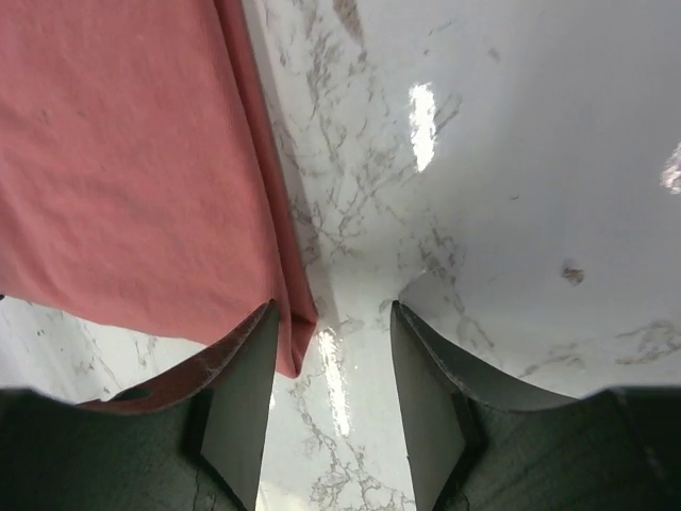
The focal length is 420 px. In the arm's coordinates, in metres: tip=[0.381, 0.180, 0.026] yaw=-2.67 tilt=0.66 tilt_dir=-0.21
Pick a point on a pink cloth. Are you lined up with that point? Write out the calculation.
Pink cloth: at (145, 220)
Spot straight below the gripper: (352, 296)
Offset right in the picture: about -0.092 m
Offset up in the picture: about 0.019 m
Picture right, in the arm's axes = (cos(yaw), sin(yaw)) = (cos(-2.67), sin(-2.67)) = (-0.891, -0.454)
Picture up, in the arm's axes = (-sin(yaw), cos(yaw)) = (0.454, -0.891)
Move = offset right * picture right + offset up * picture up = -0.092 * (-0.891, -0.454) + 0.019 * (0.454, -0.891) = (0.091, 0.025) m
New position = tip + move = (0.381, 0.180) + (0.091, 0.025) = (0.472, 0.205) m
Distance to move = sqrt(0.091^2 + 0.025^2) = 0.094 m
Lined up (within 0.02 m)? 0.094 >= 0.02, so no
